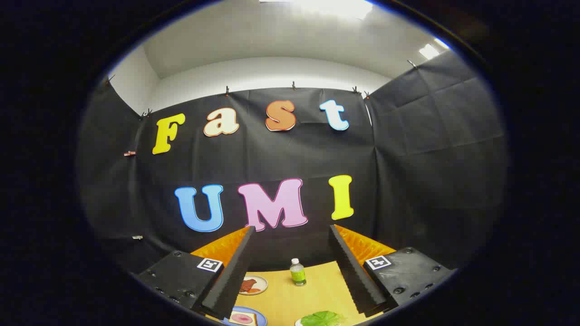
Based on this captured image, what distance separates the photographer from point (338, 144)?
0.858 meters

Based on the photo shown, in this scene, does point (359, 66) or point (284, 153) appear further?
point (359, 66)

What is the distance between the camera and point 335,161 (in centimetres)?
83.4

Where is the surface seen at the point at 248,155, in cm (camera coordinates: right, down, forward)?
(-23.6, -8.5, 75.9)

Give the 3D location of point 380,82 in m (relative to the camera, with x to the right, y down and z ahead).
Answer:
(1.104, -1.257, 1.312)

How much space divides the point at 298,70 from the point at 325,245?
1.620m

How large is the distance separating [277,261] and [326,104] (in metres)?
1.139

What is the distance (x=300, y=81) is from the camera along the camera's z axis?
1.075 meters

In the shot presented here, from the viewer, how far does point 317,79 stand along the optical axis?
111.5 centimetres

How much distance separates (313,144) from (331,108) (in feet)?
1.097

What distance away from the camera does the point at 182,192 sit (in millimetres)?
667

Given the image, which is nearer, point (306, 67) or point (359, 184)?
point (359, 184)

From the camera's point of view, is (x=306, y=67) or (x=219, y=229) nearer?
(x=219, y=229)

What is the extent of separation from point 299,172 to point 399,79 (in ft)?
3.280

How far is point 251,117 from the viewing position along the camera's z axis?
31.33 inches

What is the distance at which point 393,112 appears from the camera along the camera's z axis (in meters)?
0.731

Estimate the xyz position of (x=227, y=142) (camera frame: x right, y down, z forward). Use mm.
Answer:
(-365, -166, 754)

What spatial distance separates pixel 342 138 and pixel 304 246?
764 millimetres

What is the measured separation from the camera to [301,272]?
45.2 cm

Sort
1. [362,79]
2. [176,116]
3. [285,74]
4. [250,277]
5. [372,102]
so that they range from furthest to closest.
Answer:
[362,79]
[285,74]
[372,102]
[176,116]
[250,277]

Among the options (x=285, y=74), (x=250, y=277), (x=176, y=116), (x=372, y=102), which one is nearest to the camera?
(x=250, y=277)

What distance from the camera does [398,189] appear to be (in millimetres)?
727

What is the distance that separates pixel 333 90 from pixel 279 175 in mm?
813
